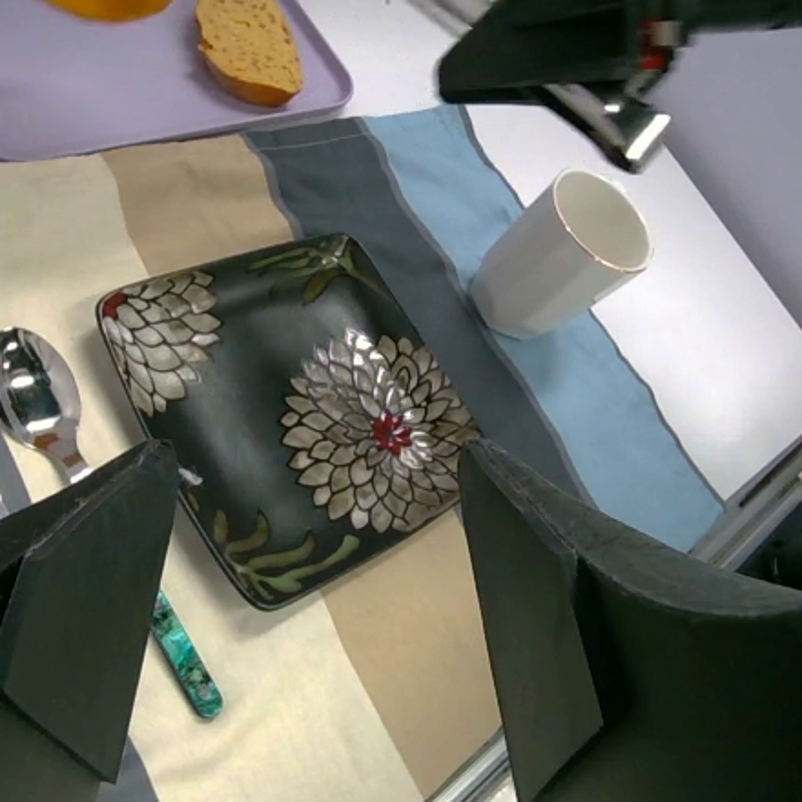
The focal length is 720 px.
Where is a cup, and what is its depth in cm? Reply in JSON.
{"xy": [556, 263], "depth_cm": 45.5}
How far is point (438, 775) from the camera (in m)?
0.36
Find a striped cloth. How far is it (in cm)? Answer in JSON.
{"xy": [356, 695], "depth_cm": 36.3}
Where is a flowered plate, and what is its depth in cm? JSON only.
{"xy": [232, 531], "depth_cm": 36.3}
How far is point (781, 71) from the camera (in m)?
0.69
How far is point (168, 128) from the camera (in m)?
0.48
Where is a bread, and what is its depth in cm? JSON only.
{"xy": [248, 37], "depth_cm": 52.5}
